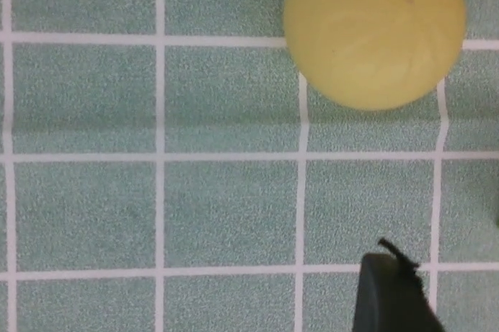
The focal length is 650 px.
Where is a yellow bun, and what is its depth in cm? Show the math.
Location: (374, 6)
Opposite edges: (283, 18), (464, 18)
Size in the image = 464 − 283 = 181 px
True size ≈ 5.3 cm
Depth = focal length × true size ÷ size in the image = 650 × 5.3 ÷ 181 = 19.0 cm
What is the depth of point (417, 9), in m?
0.187
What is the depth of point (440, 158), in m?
0.230
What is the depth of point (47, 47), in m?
0.214
